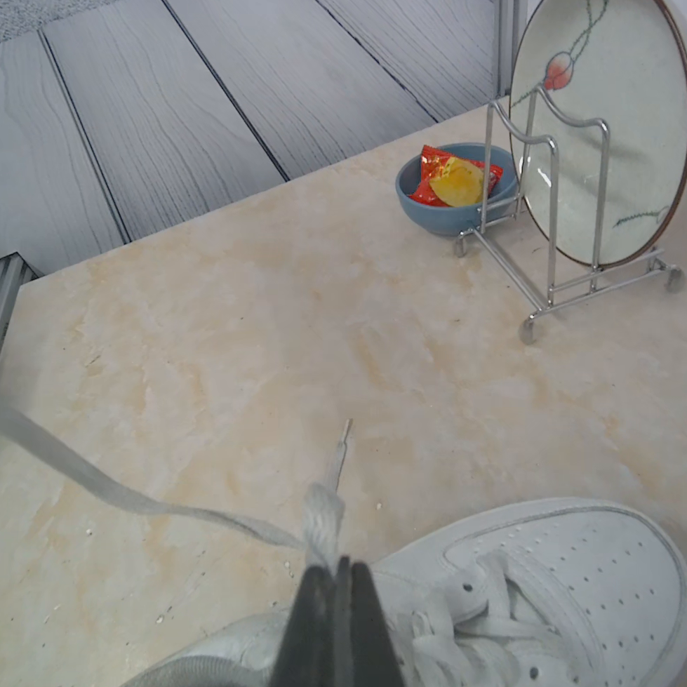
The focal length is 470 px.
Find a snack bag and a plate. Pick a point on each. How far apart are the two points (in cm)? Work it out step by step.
Snack bag: at (450, 177), depth ≈ 44.4 cm
Plate: at (609, 51), depth ≈ 29.0 cm
Gap across the image ≈ 6.8 cm
Depth gap = 44.4 - 29.0 = 15.4 cm
Distance = √(gap across the image² + depth gap²) = √(6.8² + 15.4²) = 16.8 cm
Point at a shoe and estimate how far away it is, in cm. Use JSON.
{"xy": [539, 601], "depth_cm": 18.8}
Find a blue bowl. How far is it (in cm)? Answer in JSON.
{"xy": [445, 220], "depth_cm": 42.4}
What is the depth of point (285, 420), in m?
0.350
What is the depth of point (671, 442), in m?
0.279
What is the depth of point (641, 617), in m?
0.182
